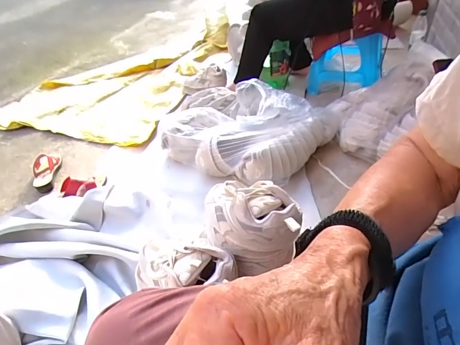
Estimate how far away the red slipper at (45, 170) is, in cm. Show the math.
Opposite edges: (51, 155), (34, 187)
Actual size across the line of sight: about 14.0 cm
Size in pixels = sqrt((51 - 34)^2 + (187 - 155)^2) = 36 px
Focal length: about 330 px
Depth = focal length * actual size / size in pixels = 330 * 14.0 / 36 = 128.3 cm
